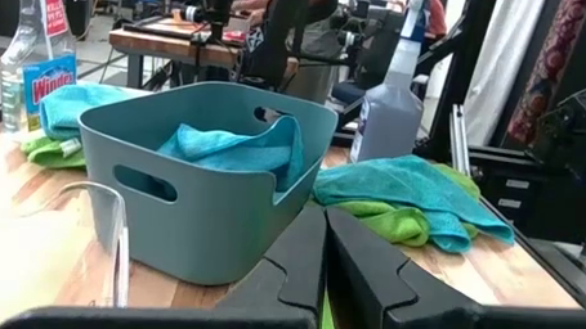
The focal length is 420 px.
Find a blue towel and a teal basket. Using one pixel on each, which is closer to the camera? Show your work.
Blue towel: at (403, 181), depth ≈ 55.4 cm
Teal basket: at (207, 215), depth ≈ 34.1 cm
Depths: 34.1 < 55.4
Answer: teal basket
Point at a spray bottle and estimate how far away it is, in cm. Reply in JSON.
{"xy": [39, 55], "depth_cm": 54.4}
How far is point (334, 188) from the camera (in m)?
0.54
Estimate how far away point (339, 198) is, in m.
0.53
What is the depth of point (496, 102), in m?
3.50
